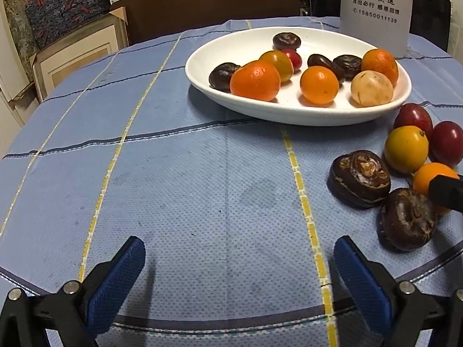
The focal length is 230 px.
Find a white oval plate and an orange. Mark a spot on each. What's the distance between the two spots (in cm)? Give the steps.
White oval plate: pixel (241, 47), depth ~ 30.1 cm
Orange: pixel (256, 80), depth ~ 17.9 cm
Offset in the image plane ~ 10.6 cm
Depth offset = 30.1 - 17.9 = 12.2 cm
Total distance = sqrt(offset in the image plane**2 + depth offset**2) = sqrt(10.6**2 + 12.2**2) = 16.2 cm
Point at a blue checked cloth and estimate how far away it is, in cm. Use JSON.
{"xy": [220, 328], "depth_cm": 10.2}
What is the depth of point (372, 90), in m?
0.17
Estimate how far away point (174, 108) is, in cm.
24.1
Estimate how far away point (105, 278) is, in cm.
7.3
